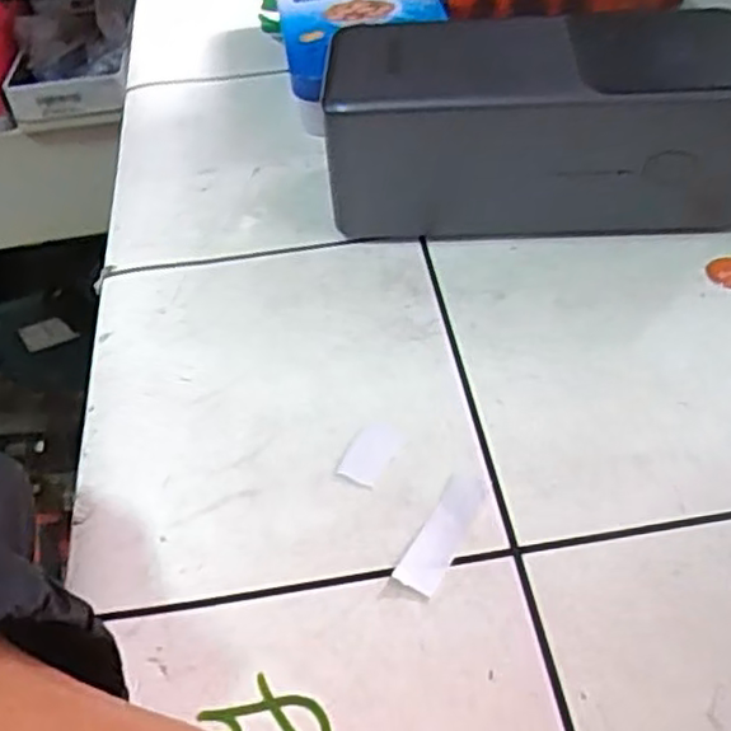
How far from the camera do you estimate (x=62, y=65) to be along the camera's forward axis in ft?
1.96

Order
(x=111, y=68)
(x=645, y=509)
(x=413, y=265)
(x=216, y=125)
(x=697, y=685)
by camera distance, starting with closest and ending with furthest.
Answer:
(x=697, y=685) → (x=645, y=509) → (x=413, y=265) → (x=216, y=125) → (x=111, y=68)

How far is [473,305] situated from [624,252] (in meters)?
0.05

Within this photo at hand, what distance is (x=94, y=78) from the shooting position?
58.8 cm

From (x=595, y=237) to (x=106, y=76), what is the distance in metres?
0.44

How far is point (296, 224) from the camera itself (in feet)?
0.92

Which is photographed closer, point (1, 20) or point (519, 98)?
point (519, 98)

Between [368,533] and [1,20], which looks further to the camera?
[1,20]

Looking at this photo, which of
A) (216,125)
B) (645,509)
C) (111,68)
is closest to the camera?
(645,509)

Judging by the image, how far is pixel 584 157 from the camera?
0.802 feet

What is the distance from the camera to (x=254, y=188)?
298 mm

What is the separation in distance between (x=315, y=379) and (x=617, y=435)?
8.1cm

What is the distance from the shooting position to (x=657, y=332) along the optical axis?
9.31 inches

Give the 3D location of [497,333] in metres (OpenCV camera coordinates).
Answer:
(0.038, -0.009, 0.242)

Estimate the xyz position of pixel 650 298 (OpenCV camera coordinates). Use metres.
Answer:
(0.084, -0.020, 0.247)

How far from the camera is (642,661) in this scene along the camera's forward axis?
0.17 meters

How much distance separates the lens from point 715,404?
218 mm

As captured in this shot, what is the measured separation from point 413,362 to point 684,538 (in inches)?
3.29

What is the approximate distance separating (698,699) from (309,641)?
8.0 cm

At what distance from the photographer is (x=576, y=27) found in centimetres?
25.7

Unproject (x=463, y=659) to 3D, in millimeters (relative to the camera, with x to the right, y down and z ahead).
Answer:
(21, 62, 179)

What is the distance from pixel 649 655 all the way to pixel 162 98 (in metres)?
0.28

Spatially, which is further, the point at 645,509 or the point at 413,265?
the point at 413,265
